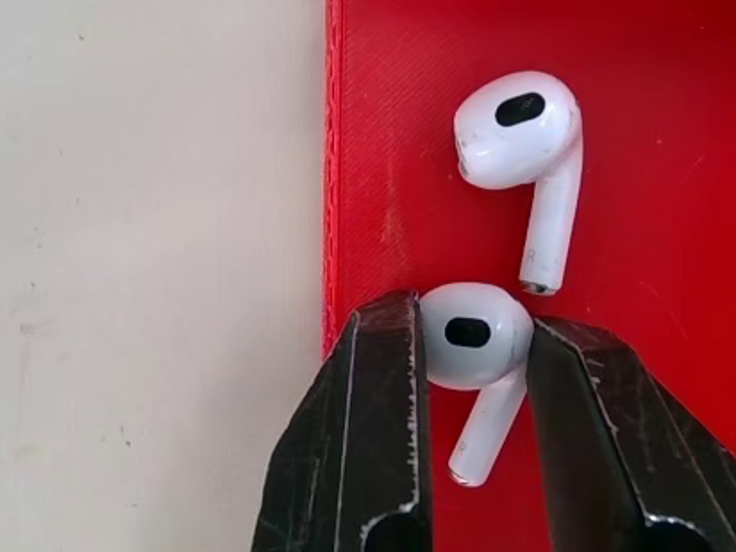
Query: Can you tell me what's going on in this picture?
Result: A dark two-fingered gripper is positioned around one of two white wireless earbuds lying on a red surface, with a pale surface to the left.
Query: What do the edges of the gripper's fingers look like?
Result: The dark fingers have pale scuffs and scratches along their edges.
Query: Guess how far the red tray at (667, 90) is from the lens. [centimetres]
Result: 10.1
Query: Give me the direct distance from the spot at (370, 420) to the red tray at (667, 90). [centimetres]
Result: 6.9
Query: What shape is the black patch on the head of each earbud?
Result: A rounded oval
